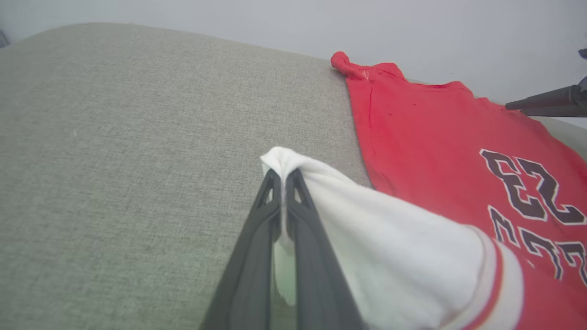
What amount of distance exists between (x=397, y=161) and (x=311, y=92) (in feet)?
0.389

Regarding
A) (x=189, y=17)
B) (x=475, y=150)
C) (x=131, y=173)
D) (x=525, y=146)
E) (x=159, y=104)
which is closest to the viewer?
(x=131, y=173)

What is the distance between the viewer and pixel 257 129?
0.190 m

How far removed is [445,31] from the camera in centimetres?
46.9

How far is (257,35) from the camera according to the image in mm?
485

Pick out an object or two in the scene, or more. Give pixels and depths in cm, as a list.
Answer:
- plain wall (275, 23): 46.9 cm

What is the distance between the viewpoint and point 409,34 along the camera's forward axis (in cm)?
47.7

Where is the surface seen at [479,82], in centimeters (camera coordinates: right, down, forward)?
(47.5, -19.0, 54.8)

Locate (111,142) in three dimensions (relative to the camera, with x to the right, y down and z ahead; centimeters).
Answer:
(-12.7, -1.1, 15.6)

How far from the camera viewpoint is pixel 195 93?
0.210m

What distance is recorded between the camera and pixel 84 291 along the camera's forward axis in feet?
0.327

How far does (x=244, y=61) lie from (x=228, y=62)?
0.068 feet

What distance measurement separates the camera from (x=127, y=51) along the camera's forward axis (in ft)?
0.823

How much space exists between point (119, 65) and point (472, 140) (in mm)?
386

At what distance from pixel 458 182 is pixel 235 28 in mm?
492

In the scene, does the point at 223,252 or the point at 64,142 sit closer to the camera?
the point at 223,252

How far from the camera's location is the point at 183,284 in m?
0.109

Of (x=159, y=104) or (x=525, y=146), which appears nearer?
(x=159, y=104)
